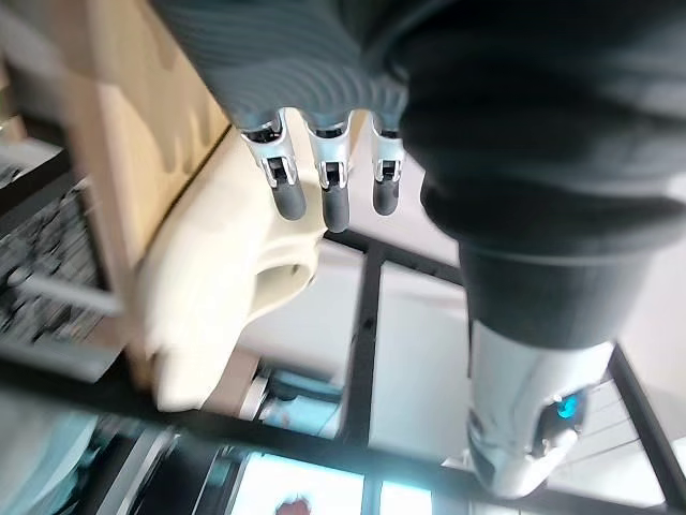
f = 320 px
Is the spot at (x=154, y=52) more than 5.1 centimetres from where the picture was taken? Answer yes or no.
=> yes
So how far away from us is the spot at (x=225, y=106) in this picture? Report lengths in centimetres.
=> 8.3 centimetres
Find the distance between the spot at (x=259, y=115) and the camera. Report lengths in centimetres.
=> 8.8 centimetres
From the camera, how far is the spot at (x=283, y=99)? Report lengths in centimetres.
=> 7.5 centimetres
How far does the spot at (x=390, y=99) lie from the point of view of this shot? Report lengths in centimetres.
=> 6.6 centimetres
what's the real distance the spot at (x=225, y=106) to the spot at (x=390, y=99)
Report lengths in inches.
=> 1.7 inches
